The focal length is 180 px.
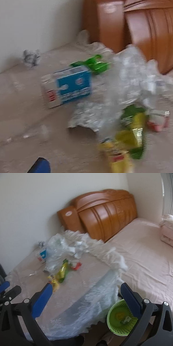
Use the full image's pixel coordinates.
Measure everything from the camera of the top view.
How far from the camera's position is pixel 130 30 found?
0.688 m

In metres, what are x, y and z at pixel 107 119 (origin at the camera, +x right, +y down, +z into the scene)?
(0.041, 0.067, 0.346)

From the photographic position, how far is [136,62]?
30.4cm

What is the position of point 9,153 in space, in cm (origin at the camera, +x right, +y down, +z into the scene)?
(-15.6, 12.2, 30.3)

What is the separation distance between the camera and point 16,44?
0.555 m

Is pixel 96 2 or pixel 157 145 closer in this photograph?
pixel 157 145

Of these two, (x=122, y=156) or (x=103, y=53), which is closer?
(x=122, y=156)

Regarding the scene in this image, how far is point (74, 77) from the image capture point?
1.246 ft

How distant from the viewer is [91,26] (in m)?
0.639

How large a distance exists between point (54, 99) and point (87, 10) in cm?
39.3

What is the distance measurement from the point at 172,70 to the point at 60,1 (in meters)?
0.872

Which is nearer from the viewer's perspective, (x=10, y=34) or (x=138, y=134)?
(x=138, y=134)

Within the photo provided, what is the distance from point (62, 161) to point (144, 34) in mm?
663

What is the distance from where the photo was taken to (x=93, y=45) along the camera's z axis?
63.1 centimetres

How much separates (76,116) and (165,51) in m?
0.779

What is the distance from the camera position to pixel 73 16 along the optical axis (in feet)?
2.130

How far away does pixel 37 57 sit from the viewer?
55.7 centimetres
